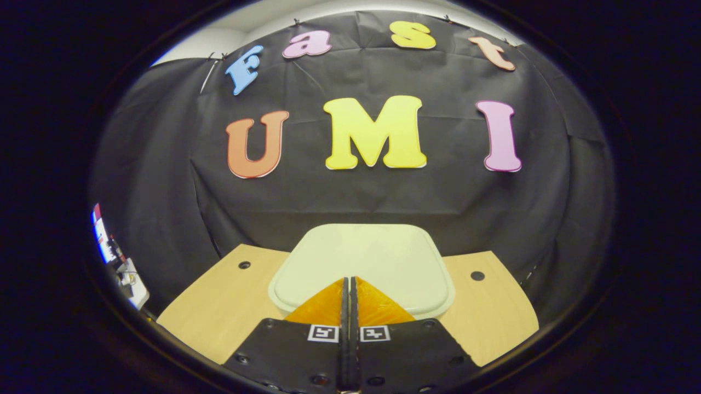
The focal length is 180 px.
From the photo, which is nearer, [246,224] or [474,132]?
[474,132]

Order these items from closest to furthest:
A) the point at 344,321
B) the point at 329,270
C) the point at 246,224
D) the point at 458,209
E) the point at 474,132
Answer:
the point at 344,321 → the point at 329,270 → the point at 474,132 → the point at 458,209 → the point at 246,224

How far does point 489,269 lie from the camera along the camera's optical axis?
44.8cm

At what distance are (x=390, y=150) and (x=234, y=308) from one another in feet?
2.528

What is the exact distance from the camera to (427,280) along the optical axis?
157 millimetres

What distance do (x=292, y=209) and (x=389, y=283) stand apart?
55.7 cm

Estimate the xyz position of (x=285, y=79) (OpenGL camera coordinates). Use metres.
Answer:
(-0.277, 0.580, -0.509)

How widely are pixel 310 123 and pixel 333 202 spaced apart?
33.6 centimetres

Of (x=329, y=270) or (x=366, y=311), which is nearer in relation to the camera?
(x=366, y=311)

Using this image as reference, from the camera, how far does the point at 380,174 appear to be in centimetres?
57.6

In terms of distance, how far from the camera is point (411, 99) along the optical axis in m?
0.476

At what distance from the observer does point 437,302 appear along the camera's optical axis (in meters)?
0.125

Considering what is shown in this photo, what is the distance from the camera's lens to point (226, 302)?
36.2cm

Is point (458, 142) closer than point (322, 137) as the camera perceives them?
Yes

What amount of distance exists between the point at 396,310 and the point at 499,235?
2.381 feet

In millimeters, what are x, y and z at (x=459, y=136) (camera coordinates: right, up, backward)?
(356, 252, -465)

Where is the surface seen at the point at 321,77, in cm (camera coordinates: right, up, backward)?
(-11.8, 54.8, -49.9)

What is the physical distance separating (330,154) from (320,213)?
242mm

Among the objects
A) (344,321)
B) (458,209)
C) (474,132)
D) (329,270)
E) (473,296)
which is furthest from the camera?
(458,209)

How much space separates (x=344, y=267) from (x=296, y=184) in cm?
49.6

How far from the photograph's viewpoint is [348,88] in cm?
50.4

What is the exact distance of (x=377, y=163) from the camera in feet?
1.860

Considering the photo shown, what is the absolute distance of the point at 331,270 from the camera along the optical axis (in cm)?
18.7
